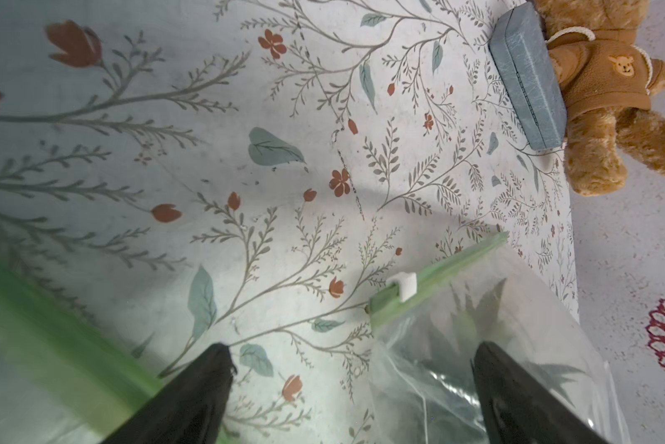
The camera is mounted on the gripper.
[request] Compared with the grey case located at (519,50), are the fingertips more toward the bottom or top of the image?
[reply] bottom
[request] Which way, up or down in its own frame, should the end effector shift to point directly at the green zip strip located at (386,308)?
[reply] down
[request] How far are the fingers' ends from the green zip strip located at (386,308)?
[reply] 3.4 inches
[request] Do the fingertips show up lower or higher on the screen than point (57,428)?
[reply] higher
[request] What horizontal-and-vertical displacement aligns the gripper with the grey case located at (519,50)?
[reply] right: 6.7 inches and up: 3.4 inches
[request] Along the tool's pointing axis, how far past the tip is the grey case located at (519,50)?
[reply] 10.6 inches
